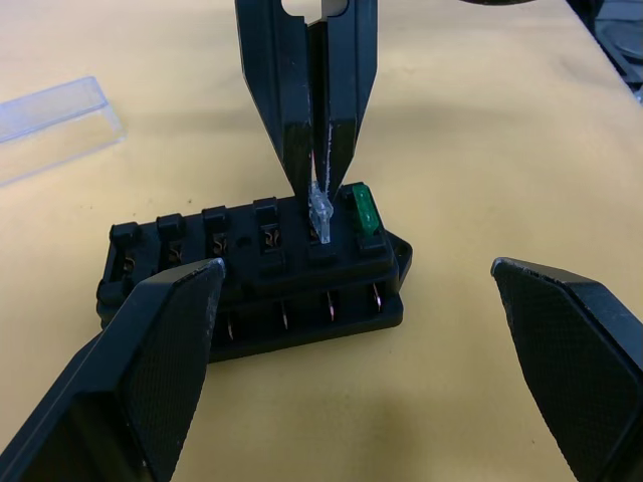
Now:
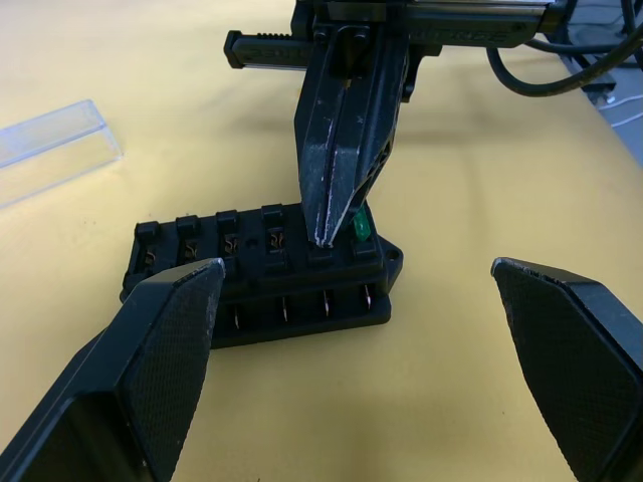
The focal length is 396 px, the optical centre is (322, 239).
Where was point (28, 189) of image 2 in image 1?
[24, 168]
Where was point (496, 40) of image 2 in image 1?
moved
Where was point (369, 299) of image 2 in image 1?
[379, 300]
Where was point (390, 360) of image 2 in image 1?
[403, 369]
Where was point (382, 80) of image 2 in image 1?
moved
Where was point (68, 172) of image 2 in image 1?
[67, 152]
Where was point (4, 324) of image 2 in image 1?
out of view
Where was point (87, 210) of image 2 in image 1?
[85, 193]
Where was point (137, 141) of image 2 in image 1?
[140, 122]
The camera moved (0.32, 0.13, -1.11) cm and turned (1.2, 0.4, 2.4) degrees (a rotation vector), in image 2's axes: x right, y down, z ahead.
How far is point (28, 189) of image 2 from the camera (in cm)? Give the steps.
Match in image 1: (24, 168)
Lens distortion: small
Corrected for the turn = (24, 168) rotated by (-1.2, -0.4, -2.4) degrees = (18, 189)
Parallax in x = 18 − 28 = -10 px
Pixels from centre = 18 − 322 = -304 px
Depth = (focal length × move right − pixels from centre × move ahead) ÷ parallax = (396 × 0.32 − (-304) × (-1.11)) ÷ (-10) = (126.72 − 337.44) ÷ (-10) = -210.72 ÷ (-10) = 21.1 cm
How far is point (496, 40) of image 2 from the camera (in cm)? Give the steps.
Match in image 1: it moved, so can't triangulate
Depth ≈ 14.1 cm
